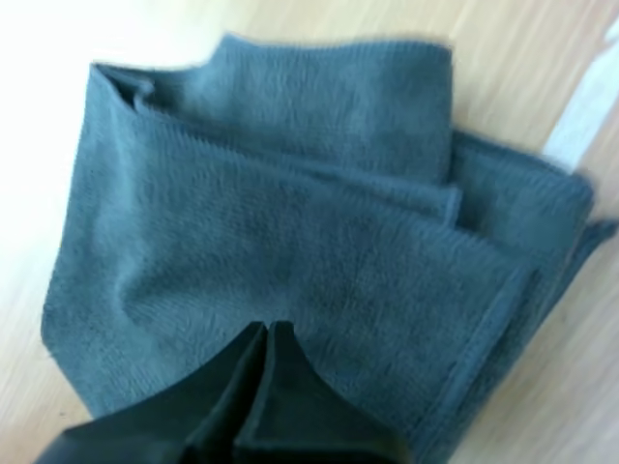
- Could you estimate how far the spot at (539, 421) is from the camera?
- ~12.4 cm
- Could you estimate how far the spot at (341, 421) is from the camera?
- ~5.9 cm
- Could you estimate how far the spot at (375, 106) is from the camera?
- ~15.2 cm
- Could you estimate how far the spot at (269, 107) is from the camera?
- ~17.0 cm
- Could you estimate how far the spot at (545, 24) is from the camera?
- ~13.9 cm
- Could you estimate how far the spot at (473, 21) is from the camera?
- ~15.1 cm
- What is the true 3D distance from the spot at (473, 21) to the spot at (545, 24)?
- ~2.6 cm
